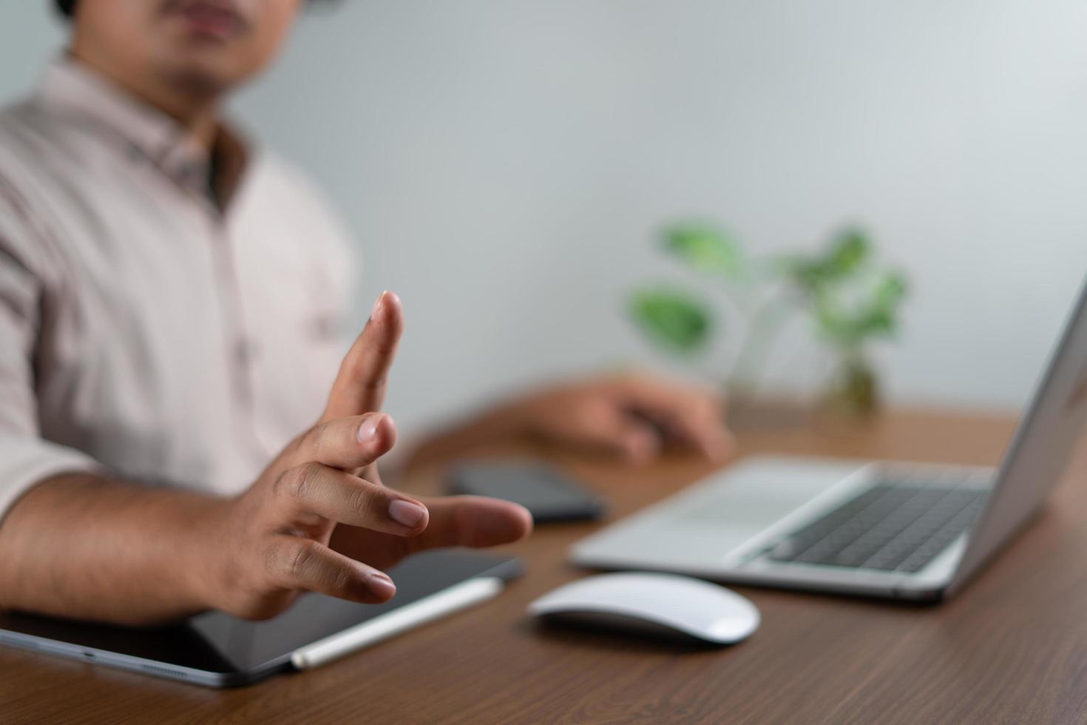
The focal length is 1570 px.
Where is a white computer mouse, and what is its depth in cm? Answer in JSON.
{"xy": [652, 607], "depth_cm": 71.2}
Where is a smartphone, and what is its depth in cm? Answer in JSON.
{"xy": [529, 489], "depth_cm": 94.9}
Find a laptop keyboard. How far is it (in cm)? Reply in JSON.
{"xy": [886, 528], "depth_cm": 84.2}
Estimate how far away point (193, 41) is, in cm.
97.6
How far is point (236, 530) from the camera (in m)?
0.65
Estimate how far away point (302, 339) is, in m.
1.16
